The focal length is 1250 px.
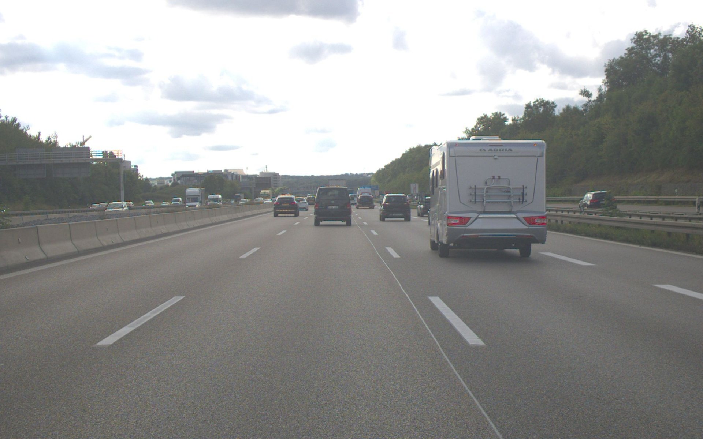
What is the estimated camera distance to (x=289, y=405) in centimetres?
894

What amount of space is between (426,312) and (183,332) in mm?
3644

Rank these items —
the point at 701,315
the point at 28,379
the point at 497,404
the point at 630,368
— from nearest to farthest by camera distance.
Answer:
the point at 497,404 → the point at 28,379 → the point at 630,368 → the point at 701,315

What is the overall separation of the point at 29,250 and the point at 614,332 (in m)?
17.0

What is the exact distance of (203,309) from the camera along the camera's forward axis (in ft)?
53.6

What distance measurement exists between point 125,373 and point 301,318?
4823mm

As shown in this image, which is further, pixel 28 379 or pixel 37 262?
pixel 37 262

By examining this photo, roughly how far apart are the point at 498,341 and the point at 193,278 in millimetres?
10331

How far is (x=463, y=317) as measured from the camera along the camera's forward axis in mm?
15316

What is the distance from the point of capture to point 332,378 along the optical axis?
10174 millimetres

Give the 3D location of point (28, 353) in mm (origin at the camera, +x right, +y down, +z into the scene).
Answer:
(-3009, 1297, 11786)

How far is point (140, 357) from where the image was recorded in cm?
1149

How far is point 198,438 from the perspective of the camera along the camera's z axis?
776cm

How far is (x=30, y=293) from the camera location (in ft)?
61.9

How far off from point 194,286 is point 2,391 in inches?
418

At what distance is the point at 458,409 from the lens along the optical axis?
8.82 metres

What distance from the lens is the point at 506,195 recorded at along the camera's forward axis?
27191 millimetres

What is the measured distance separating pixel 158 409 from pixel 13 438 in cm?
138

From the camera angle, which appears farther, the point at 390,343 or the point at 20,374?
the point at 390,343

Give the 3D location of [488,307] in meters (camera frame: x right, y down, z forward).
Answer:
(1.83, 1.22, 16.53)

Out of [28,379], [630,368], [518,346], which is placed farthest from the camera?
[518,346]

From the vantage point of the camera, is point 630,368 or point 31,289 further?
point 31,289

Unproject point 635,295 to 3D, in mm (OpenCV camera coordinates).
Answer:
(4190, 1163, 18383)
